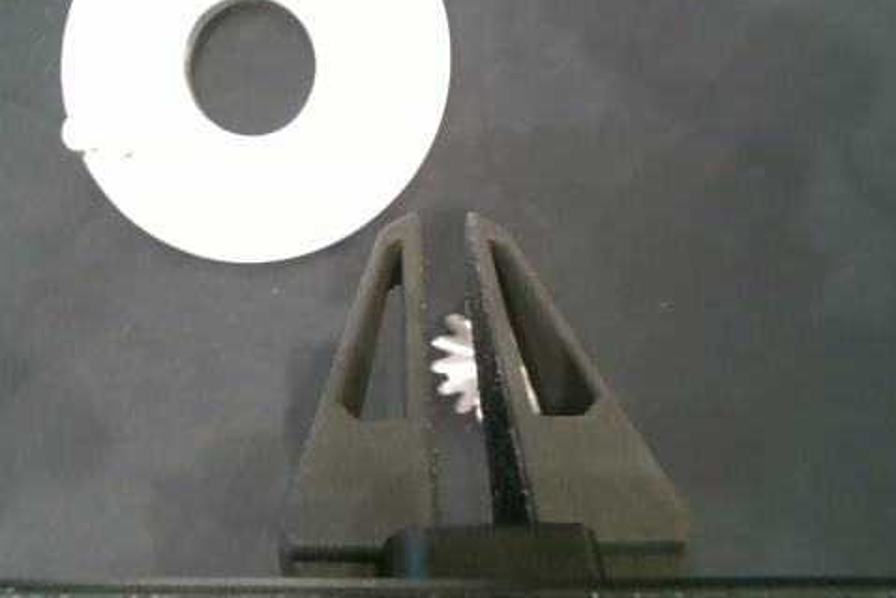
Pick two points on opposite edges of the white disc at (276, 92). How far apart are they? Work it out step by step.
True size ≈ 14.0 cm
Edge pixels: (62, 92), (447, 92)
Size in pixels = 447 − 62 = 385 px
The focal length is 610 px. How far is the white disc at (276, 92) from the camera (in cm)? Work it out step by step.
Distance = focal length × true size ÷ size in pixels = 610 × 14.0 ÷ 385 = 22.2 cm
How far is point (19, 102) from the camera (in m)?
0.230
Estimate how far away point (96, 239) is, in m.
0.230
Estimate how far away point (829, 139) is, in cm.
20.5
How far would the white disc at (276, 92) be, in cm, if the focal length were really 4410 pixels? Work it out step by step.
Distance = focal length × true size ÷ size in pixels = 4410 × 14.0 ÷ 385 = 160.4 cm
